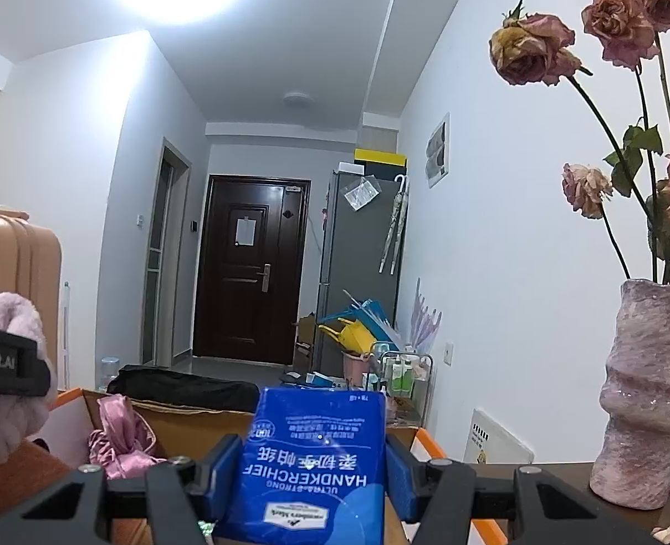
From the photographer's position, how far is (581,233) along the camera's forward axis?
85.9cm

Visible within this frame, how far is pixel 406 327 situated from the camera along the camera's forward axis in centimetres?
251.1

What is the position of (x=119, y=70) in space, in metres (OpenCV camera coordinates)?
(-1.480, -1.529, 2.424)

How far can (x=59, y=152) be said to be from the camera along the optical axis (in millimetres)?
2352

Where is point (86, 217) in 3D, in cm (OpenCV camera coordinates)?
(-160.6, -42.3, 235.2)

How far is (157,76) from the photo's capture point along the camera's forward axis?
2835 millimetres

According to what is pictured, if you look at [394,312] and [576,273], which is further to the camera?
[394,312]

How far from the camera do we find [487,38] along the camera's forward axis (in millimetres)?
1478

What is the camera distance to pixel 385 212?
295.9cm

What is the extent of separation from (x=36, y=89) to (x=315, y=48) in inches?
85.51

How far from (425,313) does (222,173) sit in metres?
3.324

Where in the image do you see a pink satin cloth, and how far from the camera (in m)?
(119,437), 0.281 m

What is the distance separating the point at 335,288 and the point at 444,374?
52.23 inches

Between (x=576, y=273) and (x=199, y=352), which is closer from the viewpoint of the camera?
(x=576, y=273)

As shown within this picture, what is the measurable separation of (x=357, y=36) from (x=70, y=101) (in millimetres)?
2095

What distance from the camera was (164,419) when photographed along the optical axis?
33.3 centimetres

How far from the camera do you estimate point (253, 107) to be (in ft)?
13.128

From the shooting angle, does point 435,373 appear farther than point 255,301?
No

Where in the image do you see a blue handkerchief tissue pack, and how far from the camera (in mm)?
(316, 478), 111 mm
